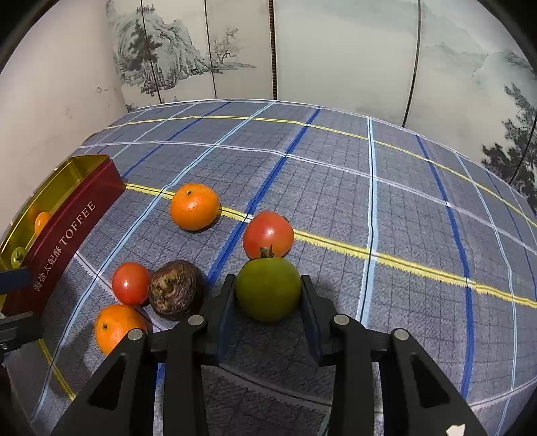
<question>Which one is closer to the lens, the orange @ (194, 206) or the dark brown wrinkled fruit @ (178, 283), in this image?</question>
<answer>The dark brown wrinkled fruit.</answer>
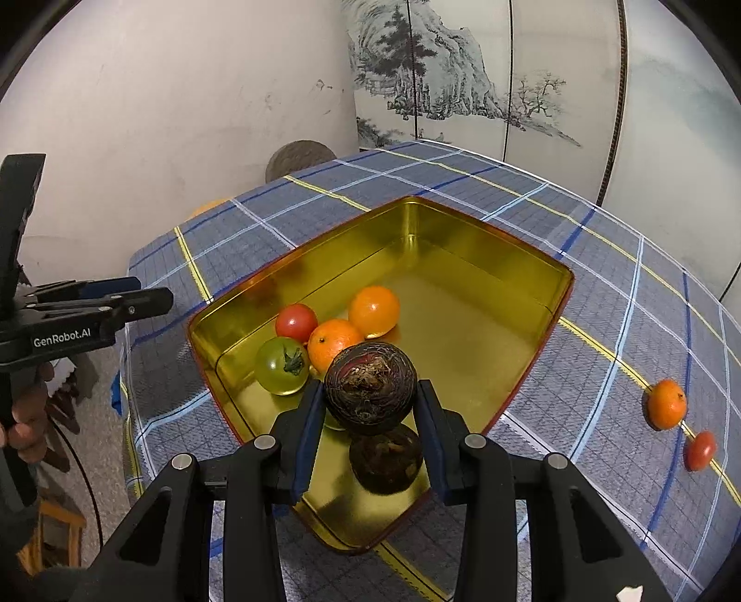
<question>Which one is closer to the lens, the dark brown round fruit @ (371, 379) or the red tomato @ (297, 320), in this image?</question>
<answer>The dark brown round fruit.</answer>
